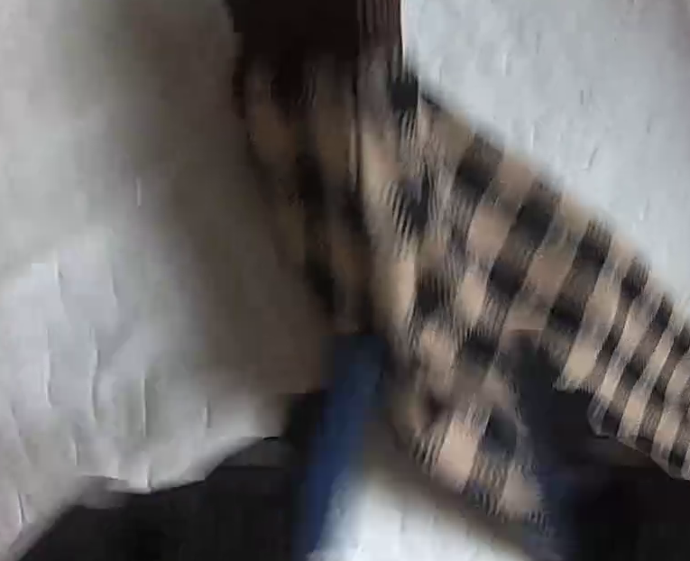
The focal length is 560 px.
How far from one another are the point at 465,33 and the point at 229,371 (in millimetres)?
149

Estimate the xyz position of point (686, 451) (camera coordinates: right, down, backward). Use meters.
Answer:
(0.148, 0.083, -0.208)

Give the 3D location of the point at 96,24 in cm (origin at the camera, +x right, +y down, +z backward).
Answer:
(-7.7, -7.1, -14.1)

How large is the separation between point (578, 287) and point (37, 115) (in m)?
0.189

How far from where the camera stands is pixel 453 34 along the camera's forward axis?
0.192 metres

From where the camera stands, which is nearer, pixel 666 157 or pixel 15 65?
pixel 15 65

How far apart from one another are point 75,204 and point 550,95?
0.597 ft

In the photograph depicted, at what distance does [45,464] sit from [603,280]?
0.199m

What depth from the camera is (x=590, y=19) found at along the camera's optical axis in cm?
22.7

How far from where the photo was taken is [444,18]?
0.191 metres

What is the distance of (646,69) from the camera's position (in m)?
0.240

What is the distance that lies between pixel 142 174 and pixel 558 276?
0.472 ft

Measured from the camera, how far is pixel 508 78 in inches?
7.91

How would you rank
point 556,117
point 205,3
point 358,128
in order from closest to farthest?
point 358,128, point 205,3, point 556,117

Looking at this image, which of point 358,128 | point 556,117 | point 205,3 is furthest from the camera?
point 556,117

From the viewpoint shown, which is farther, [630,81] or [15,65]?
[630,81]

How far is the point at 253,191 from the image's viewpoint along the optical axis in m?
0.156

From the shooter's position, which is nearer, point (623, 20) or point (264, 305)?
point (264, 305)

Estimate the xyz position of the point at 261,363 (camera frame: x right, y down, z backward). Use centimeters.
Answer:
(-2.4, 2.3, -15.3)

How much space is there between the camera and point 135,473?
0.449 ft

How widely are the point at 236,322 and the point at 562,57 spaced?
17.6 cm

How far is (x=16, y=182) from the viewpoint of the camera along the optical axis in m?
0.132

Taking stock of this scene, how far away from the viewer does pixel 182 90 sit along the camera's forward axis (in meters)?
0.150
